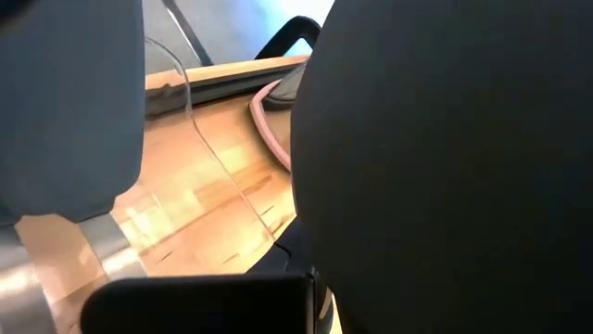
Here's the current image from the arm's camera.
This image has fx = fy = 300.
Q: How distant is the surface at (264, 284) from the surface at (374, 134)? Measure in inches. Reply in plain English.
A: The distance separating the surface at (374, 134) and the surface at (264, 284) is roughly 1.5 in.
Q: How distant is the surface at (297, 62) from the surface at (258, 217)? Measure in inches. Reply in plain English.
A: The distance separating the surface at (258, 217) and the surface at (297, 62) is roughly 8.8 in.
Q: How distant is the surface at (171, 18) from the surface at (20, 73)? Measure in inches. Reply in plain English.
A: The distance separating the surface at (20, 73) and the surface at (171, 18) is roughly 64.9 in.
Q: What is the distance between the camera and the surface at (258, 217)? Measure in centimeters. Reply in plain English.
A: The range from the camera to the surface at (258, 217) is 29.8 cm.
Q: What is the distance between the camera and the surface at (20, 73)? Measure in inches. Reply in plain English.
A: Relative to the camera, the surface at (20, 73) sits at a depth of 4.3 in.
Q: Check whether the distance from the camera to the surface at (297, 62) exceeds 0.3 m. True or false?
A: True
